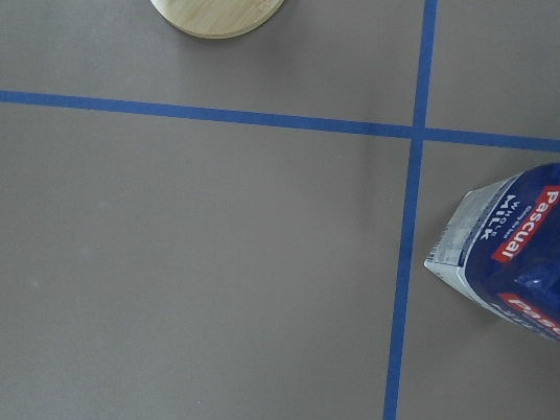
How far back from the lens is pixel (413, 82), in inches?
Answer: 15.4 inches
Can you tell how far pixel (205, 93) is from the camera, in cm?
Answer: 40.6 centimetres
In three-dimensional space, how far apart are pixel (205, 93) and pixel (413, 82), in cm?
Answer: 16.9 centimetres
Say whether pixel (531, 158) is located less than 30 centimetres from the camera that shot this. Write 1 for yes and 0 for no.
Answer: 0
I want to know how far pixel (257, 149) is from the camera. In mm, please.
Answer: 399 millimetres
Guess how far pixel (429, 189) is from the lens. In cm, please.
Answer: 38.4 centimetres
